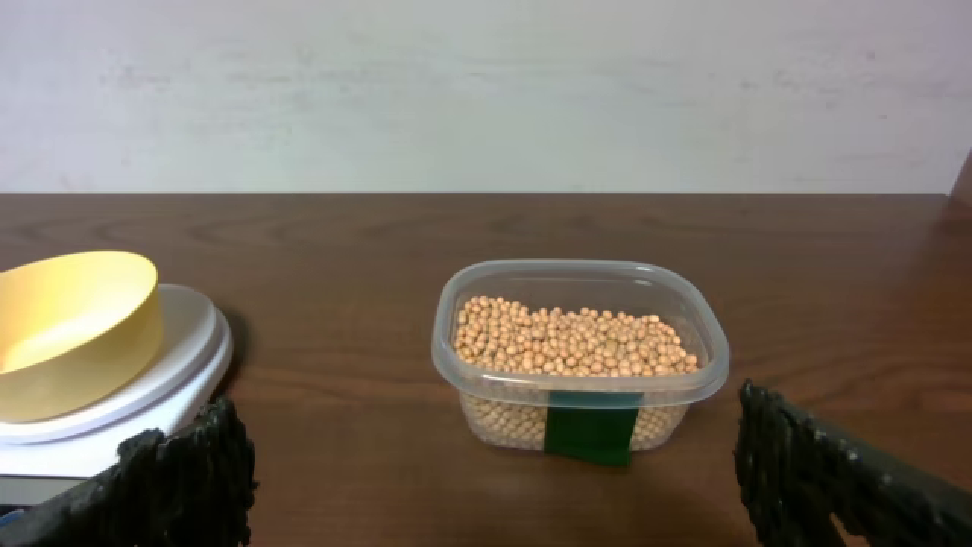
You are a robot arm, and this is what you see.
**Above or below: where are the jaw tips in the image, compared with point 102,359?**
below

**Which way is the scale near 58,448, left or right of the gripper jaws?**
left

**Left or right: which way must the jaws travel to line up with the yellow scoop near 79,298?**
left

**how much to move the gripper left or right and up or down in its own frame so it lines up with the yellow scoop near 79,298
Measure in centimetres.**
left: 26.4 cm; down: 7.8 cm

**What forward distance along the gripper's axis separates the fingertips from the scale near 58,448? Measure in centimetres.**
approximately 12.9 cm

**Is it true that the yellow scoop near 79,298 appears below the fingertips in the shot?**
no

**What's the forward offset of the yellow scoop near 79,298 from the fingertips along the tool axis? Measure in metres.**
approximately 0.209 m

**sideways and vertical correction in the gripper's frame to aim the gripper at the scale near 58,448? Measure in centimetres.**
left: 23.2 cm; down: 12.9 cm

